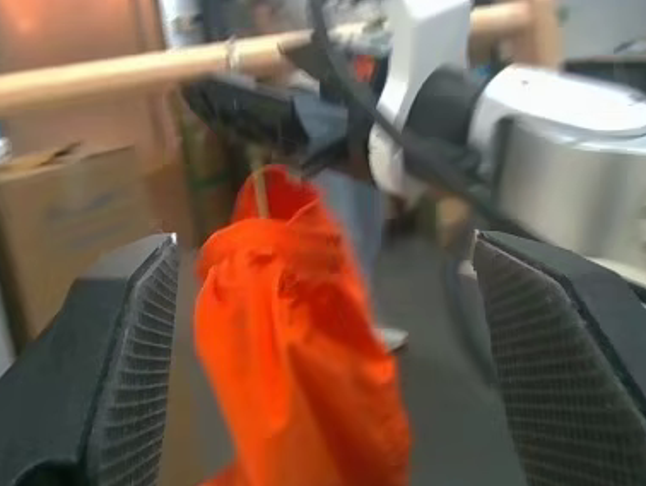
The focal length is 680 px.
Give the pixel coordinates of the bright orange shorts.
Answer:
(298,344)

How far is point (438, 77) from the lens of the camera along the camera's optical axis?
0.269 m

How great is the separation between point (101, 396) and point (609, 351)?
2.03 inches

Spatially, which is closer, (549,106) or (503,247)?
(503,247)

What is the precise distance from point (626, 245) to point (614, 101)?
2.14 inches

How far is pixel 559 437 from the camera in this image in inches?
3.21

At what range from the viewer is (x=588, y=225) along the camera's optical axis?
0.781ft

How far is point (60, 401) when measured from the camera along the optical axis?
0.065m

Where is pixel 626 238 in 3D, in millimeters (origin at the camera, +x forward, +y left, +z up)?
(234, -101, 2)

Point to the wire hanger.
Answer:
(258, 187)

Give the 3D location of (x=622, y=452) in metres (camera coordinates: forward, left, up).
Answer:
(0.069, -0.029, -0.020)

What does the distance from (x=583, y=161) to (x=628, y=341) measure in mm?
174

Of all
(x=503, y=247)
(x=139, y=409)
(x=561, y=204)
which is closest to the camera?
(x=139, y=409)

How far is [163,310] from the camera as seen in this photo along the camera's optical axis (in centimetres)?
9.3

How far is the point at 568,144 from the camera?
0.236m

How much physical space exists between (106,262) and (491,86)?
8.23 inches

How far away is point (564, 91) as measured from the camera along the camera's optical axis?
0.843 ft

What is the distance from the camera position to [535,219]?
0.249 m

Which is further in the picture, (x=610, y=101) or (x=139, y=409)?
(x=610, y=101)
